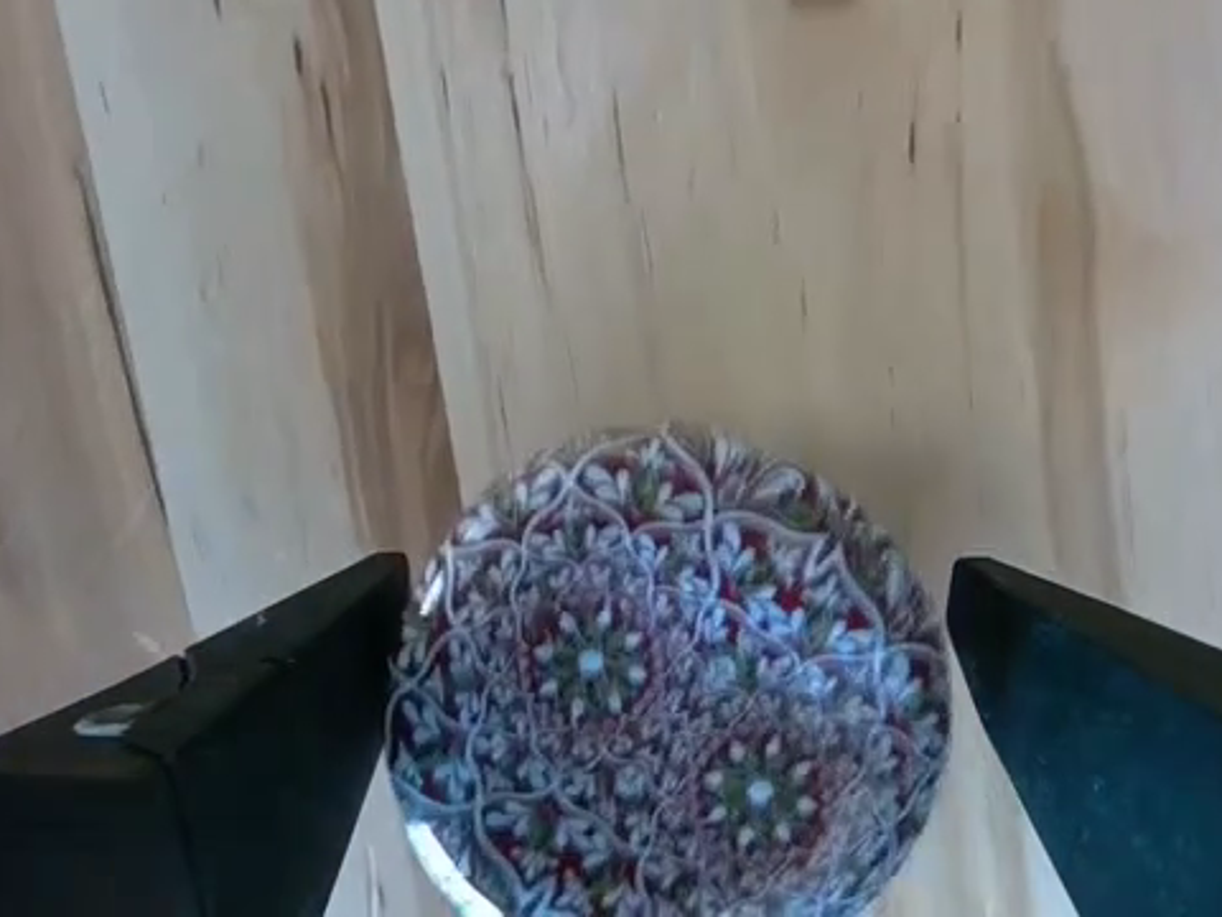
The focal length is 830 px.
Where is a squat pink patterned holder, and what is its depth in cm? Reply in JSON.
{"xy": [668, 701], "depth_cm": 8.5}
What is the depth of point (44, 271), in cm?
11.9
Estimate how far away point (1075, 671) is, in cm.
8.2
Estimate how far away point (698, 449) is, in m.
0.09
